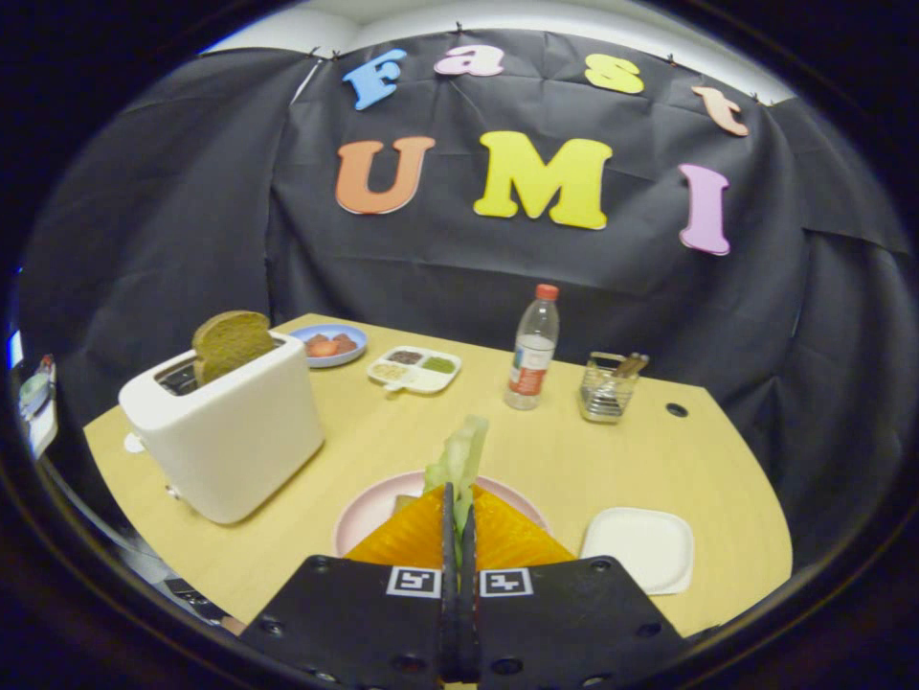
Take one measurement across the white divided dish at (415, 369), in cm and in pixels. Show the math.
True size ≈ 16.7 cm
Edges: (369, 367), (458, 372)
Size in pixels = √((458 − 369)² + (372 − 367)²) = 89 px
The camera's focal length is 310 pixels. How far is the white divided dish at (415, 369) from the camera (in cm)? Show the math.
Depth = focal length × true size / size in pixels = 310 × 16.7 / 89 = 58.2 cm
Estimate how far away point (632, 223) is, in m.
0.67
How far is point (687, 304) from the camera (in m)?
0.71
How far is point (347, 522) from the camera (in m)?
0.23
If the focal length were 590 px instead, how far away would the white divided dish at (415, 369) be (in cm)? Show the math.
Depth = focal length × true size / size in pixels = 590 × 16.7 / 89 = 110.7 cm
